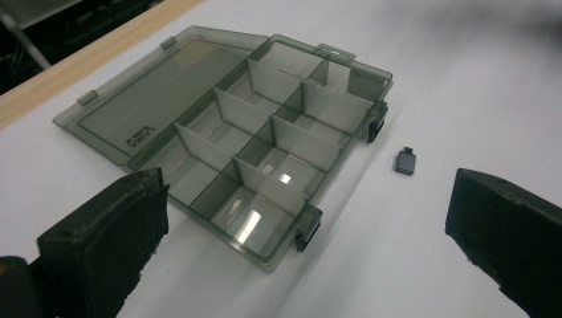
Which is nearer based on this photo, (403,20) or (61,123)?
(61,123)

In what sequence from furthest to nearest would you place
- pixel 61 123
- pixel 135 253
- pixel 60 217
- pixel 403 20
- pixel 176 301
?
pixel 403 20
pixel 61 123
pixel 60 217
pixel 176 301
pixel 135 253

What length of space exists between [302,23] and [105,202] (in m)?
0.388

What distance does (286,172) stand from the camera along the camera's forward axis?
0.818ft

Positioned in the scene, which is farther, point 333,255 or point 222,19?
point 222,19

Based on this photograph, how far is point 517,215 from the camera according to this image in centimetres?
6.7

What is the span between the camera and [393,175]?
0.805 feet

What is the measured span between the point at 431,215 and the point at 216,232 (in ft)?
0.537

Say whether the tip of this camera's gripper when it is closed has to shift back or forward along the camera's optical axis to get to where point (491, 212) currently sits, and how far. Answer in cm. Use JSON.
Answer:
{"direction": "back", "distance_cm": 4.0}

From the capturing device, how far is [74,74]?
37.8 cm

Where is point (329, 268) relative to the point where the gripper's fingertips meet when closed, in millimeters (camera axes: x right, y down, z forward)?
(25, 70, 91)

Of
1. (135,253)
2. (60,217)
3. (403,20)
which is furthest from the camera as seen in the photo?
(403,20)

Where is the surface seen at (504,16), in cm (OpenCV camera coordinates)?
(29.2, -18.7, 37.4)

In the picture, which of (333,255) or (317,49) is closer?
(333,255)

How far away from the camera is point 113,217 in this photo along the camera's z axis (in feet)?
0.203

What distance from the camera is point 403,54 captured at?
0.341m

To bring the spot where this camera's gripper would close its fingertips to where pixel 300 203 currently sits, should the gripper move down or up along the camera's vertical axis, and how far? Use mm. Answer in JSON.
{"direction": "down", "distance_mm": 24}

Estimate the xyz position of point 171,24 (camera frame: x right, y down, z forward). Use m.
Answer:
(-0.155, -0.191, 0.405)

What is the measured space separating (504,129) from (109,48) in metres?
0.496

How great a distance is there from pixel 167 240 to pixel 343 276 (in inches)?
5.29

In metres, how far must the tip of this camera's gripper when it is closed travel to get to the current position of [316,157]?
0.128

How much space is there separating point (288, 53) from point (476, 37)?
24.2cm

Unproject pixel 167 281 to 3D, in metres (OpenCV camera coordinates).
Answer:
(-0.081, 0.087, 0.204)

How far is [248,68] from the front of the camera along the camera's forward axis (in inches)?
11.23

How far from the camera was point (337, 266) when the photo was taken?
20.4cm

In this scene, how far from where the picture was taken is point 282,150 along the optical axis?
0.261 meters

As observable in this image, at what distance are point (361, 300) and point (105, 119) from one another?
0.937 feet
